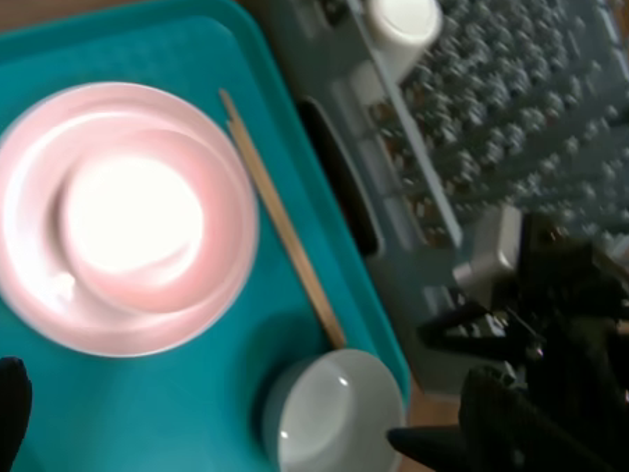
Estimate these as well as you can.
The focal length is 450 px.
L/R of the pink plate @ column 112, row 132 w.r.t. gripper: Left.
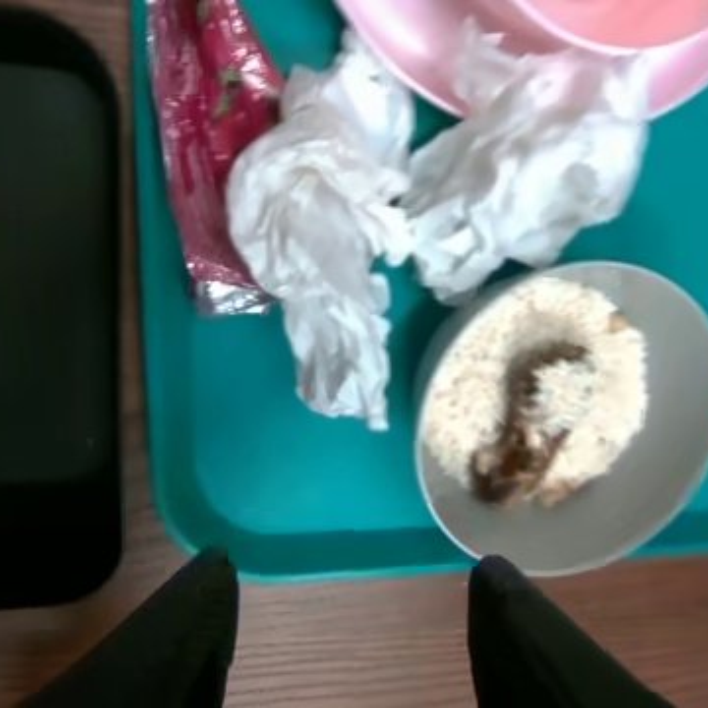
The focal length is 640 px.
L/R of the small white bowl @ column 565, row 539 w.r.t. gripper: Right.
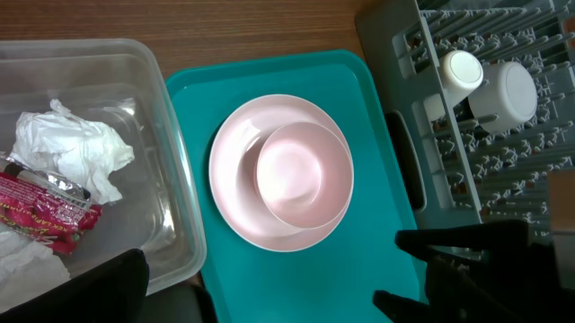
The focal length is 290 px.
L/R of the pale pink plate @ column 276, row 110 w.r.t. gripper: Left.
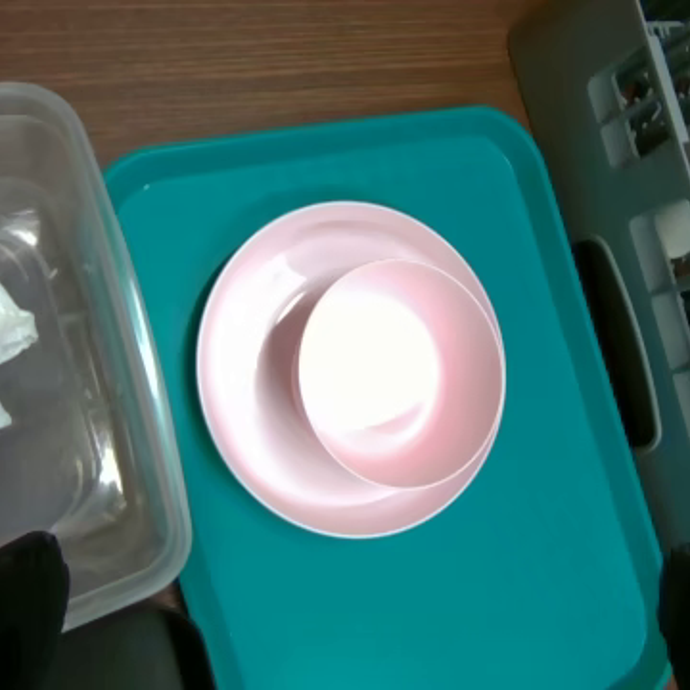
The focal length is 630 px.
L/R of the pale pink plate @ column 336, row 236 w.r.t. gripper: Left.
